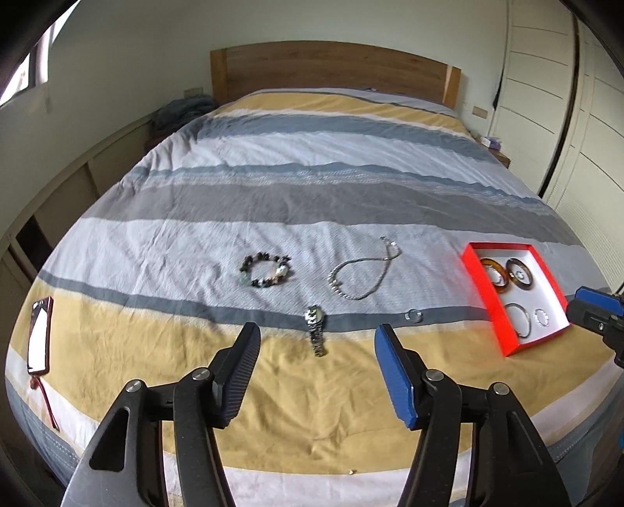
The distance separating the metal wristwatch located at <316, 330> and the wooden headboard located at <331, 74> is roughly 67.2in.
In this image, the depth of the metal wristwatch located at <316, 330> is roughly 11.2in.
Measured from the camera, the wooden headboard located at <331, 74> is 49.8in away.
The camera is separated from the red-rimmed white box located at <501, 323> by 10.4in.
